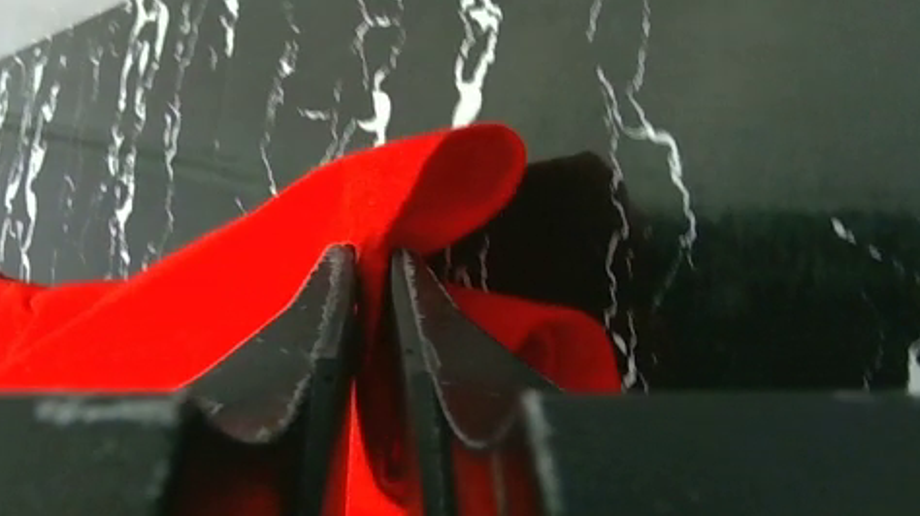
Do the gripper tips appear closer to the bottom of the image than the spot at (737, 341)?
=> No.
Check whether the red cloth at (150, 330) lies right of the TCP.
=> No.
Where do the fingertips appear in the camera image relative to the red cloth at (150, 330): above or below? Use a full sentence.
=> The fingertips appear above the red cloth at (150, 330) in the camera image.
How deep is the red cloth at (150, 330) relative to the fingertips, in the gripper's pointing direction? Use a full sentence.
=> Ignoring sideways offset, the red cloth at (150, 330) is ahead of the fingertips along the approach axis by 1.7 inches.
